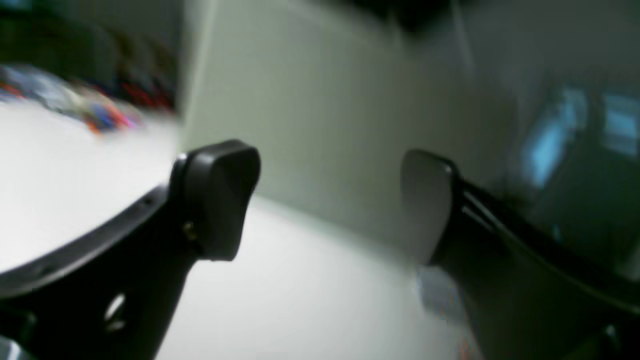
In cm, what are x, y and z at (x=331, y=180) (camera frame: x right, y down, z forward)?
(2.5, 0.1, 64.5)

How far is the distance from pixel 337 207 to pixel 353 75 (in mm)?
302

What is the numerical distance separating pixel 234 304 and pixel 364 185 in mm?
401

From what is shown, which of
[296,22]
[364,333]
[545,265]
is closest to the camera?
[545,265]

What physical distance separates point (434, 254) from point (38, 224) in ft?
1.534

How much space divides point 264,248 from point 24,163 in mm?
407

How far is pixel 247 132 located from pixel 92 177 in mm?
284

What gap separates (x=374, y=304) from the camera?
0.457 m

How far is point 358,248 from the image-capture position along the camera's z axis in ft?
1.988

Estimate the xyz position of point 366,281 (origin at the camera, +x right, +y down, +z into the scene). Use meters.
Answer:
(0.084, 0.187, 0.507)

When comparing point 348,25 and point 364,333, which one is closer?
point 364,333

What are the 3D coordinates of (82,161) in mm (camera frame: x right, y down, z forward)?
(-434, -35, 494)

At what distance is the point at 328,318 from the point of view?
1.280 feet

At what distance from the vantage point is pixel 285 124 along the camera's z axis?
0.600 m

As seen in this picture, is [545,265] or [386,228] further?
[386,228]

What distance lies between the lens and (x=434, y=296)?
0.538m

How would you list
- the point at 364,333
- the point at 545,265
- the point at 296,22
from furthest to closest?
the point at 296,22 > the point at 364,333 > the point at 545,265

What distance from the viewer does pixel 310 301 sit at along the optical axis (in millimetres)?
408

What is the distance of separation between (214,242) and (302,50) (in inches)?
21.91

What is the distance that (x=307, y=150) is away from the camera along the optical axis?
2.034 feet

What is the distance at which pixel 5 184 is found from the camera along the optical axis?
37.7 centimetres

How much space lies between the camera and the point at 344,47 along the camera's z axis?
1.846ft

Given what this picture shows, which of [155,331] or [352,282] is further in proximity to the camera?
[352,282]
